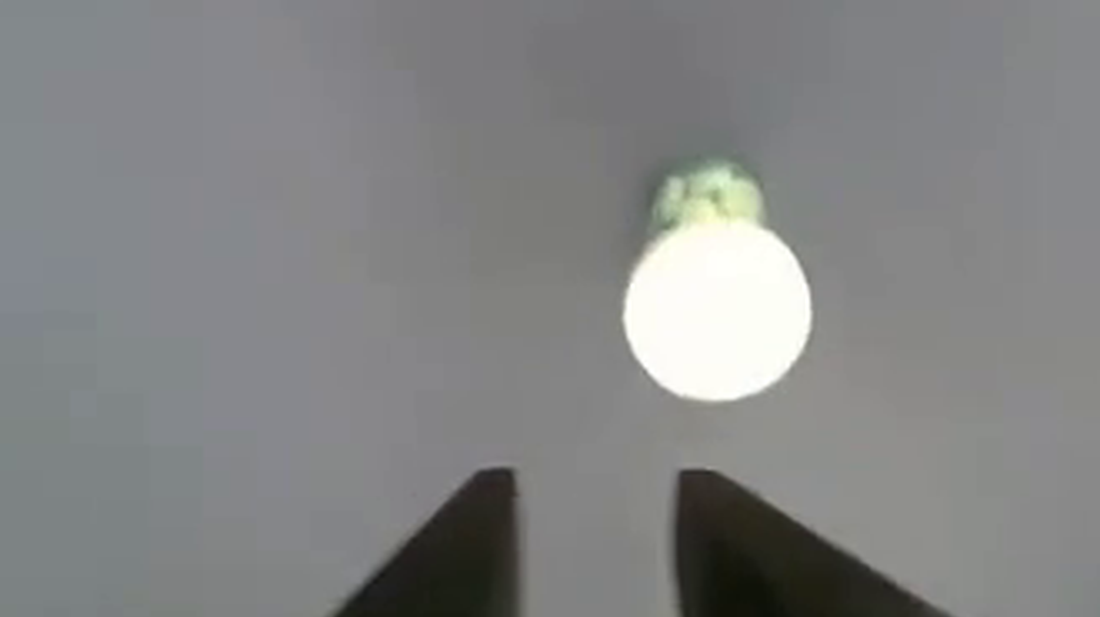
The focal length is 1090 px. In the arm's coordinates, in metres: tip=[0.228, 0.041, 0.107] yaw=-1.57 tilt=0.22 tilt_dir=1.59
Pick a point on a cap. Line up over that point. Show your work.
Cap: at (718, 308)
Spot straight below the gripper: (668, 348)
Offset right in the picture ≈ 0.006 m
Offset up in the picture ≈ 0.006 m
Picture right, in the arm's axes = (cos(yaw), sin(yaw)) = (cos(-1.57), sin(-1.57)) = (0.001, -1.000)
Picture up, in the arm's axes = (-sin(yaw), cos(yaw)) = (1.000, 0.001)
Move = offset right * picture right + offset up * picture up = 0.006 * (0.001, -1.000) + 0.006 * (1.000, 0.001) = (0.006, -0.006) m
New position = tip + move = (0.228, 0.041) + (0.006, -0.006) = (0.234, 0.035) m
Distance to move = sqrt(0.006^2 + (-0.006)^2) = 0.008 m
Already lined up (within 0.02 m)? 0.008 < 0.02, so yes
